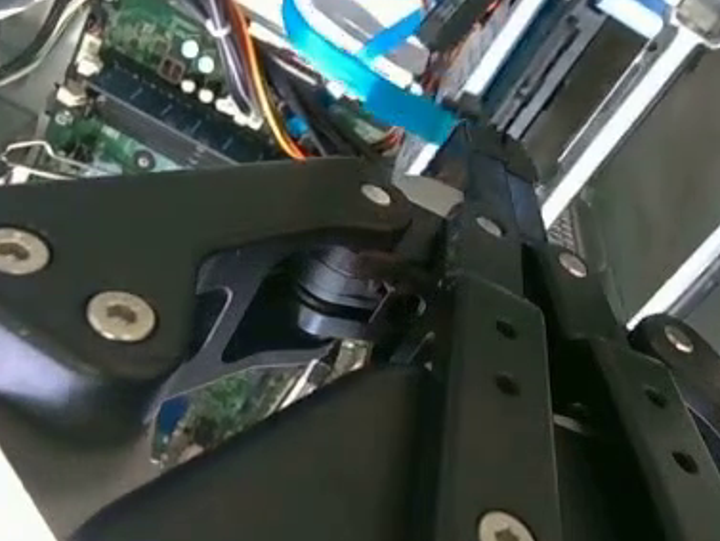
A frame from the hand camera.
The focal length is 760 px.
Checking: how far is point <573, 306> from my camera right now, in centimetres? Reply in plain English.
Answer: Maybe 11.9 cm.
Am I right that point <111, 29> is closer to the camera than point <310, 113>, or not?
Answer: no
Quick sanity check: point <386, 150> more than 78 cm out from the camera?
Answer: no
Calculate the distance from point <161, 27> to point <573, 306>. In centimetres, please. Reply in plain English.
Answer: I'd say 29.1 cm.
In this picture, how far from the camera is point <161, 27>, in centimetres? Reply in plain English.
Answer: That's 35.3 cm.
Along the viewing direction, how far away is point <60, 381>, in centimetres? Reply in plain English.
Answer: 7.1 cm, roughly.
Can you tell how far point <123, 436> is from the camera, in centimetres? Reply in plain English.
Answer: Depth: 7.7 cm.
